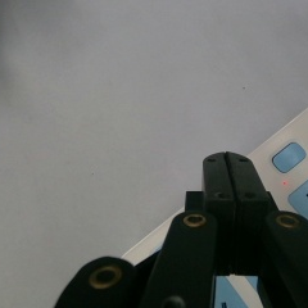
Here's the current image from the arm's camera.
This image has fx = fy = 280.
What's the camera depth reading for the blue switch at pixel x=289, y=157? Answer: 15.5 centimeters
How long is the blue switch at pixel x=289, y=157 please? Answer: 1.8 centimeters
the blue switch at pixel x=289, y=157 how wide Answer: 1.2 centimeters
